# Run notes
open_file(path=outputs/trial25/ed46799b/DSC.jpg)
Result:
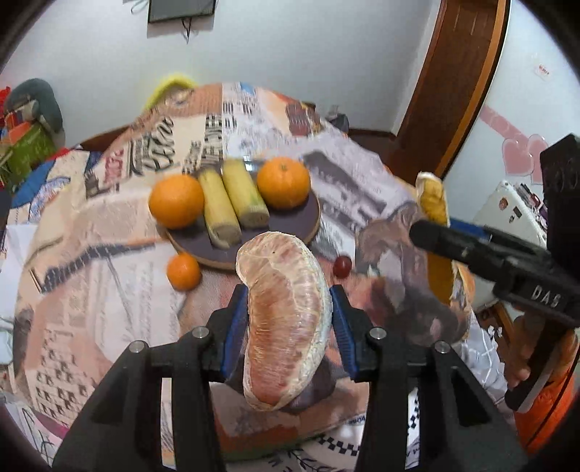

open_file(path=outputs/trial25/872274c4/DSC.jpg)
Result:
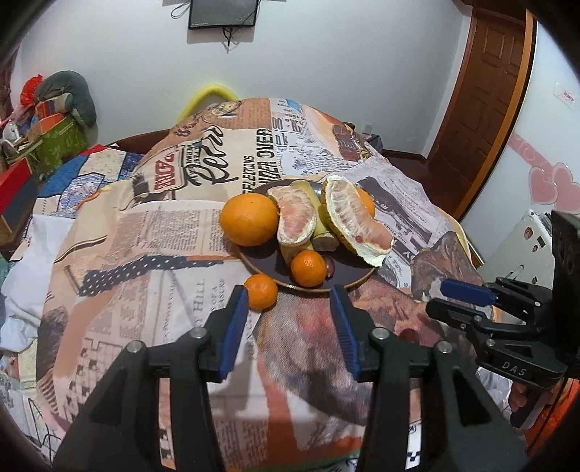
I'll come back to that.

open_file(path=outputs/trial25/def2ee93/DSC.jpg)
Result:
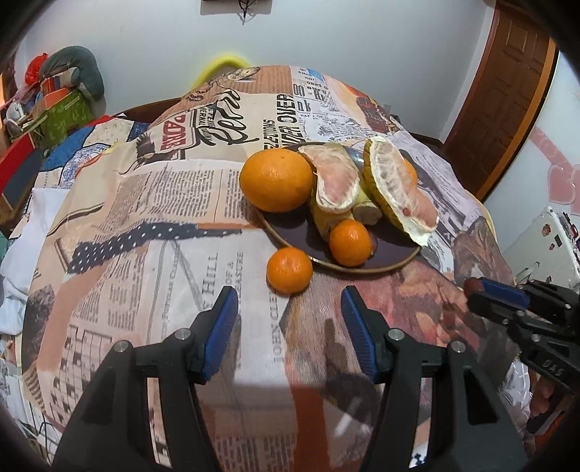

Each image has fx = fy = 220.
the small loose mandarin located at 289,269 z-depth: 0.153 m
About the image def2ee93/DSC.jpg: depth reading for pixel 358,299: 0.101 m
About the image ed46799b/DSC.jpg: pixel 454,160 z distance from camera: 1.037 m
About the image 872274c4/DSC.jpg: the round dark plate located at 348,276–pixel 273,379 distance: 0.136 m
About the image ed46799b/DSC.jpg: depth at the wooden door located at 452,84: 1.223 m
